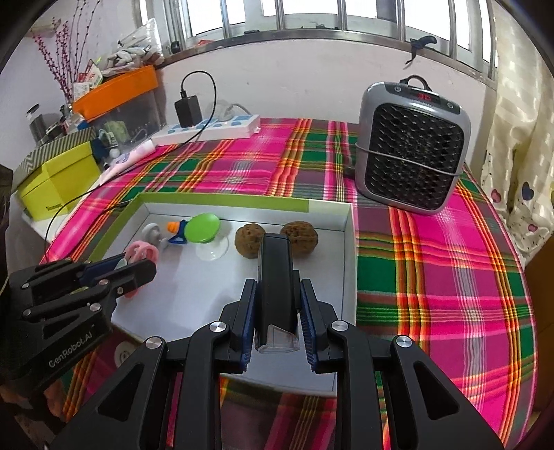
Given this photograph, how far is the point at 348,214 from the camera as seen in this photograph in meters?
0.18

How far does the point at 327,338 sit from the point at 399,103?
18.5 centimetres

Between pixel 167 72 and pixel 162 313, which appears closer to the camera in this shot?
pixel 162 313

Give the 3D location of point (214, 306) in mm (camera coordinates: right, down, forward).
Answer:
(-48, 59, 158)

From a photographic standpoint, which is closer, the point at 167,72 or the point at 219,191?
the point at 219,191

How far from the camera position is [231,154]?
0.33 metres

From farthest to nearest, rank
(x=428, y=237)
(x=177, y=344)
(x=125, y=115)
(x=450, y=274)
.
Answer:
1. (x=125, y=115)
2. (x=428, y=237)
3. (x=450, y=274)
4. (x=177, y=344)

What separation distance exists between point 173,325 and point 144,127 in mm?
577

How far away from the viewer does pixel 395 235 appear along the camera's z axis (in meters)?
0.19

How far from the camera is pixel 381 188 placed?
0.651 feet

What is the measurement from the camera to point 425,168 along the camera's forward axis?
0.16m

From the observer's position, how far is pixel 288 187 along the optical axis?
25.2 centimetres

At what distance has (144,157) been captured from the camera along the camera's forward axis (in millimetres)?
379

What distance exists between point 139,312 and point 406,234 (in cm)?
26.7

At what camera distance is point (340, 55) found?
1.093ft

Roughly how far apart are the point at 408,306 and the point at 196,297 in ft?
0.57

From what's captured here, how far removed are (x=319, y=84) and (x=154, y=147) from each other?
409mm

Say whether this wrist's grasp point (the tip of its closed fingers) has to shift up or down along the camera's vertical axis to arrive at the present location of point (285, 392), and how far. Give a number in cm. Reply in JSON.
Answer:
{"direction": "down", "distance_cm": 6.8}

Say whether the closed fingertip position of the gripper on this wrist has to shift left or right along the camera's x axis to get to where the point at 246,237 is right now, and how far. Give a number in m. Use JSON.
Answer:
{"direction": "left", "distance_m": 0.025}

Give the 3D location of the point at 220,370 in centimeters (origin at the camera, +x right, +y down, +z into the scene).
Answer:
(-2.1, 5.3, 6.7)

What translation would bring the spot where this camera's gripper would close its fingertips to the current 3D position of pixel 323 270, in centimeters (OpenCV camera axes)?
(3.9, -0.5, 4.2)

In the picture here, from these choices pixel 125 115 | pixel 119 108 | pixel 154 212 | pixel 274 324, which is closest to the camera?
pixel 274 324

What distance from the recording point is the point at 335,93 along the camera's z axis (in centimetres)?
40.8

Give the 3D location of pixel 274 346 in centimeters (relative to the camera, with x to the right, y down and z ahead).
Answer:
(-0.1, 5.2, 8.7)

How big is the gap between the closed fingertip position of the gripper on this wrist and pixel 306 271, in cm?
4.9
